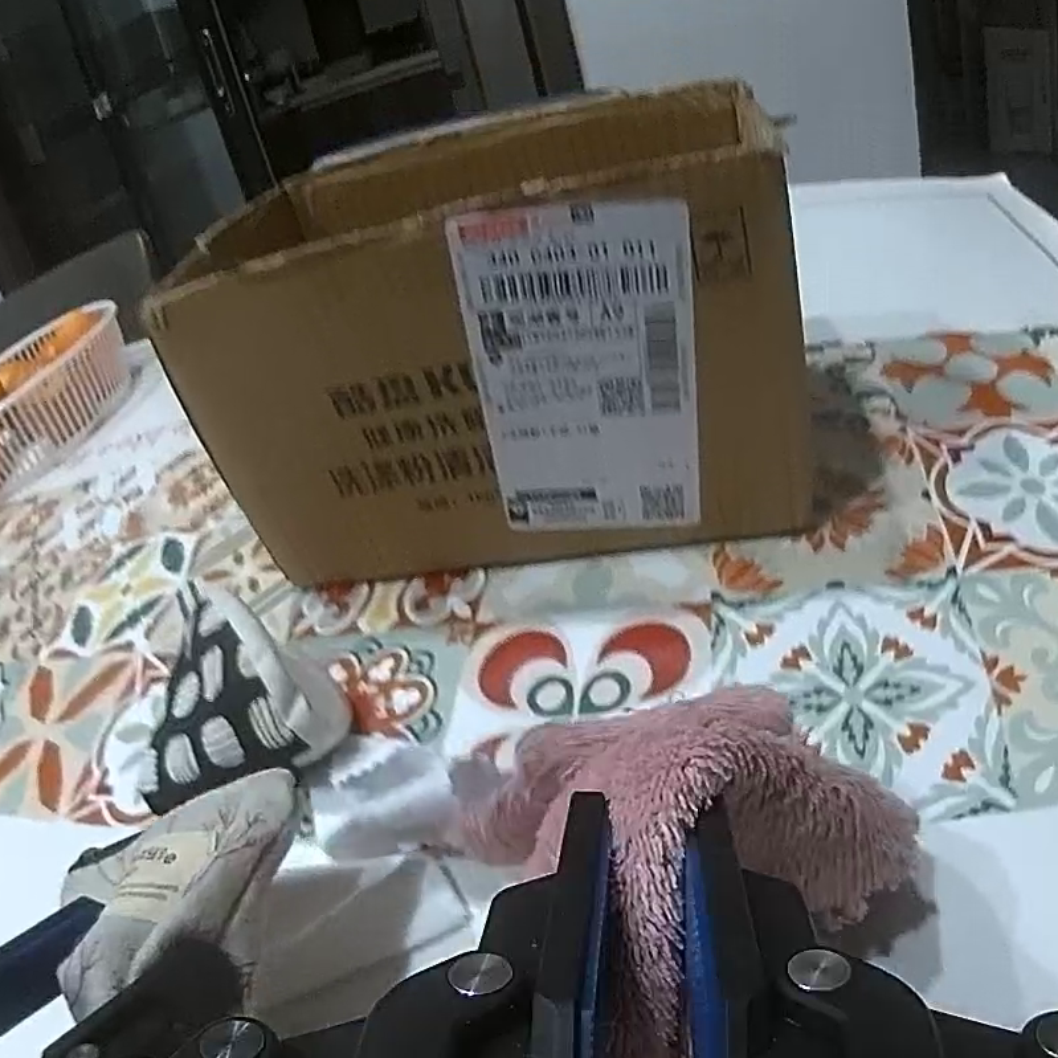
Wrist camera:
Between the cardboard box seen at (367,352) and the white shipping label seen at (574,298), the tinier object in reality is the white shipping label.
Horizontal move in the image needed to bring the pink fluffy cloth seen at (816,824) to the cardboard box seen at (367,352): left.
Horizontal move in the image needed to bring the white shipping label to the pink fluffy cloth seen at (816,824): right.
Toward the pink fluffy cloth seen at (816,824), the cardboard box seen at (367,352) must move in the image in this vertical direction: down.
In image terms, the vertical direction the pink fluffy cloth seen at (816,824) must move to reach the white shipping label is up.
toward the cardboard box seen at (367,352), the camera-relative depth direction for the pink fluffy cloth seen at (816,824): farther
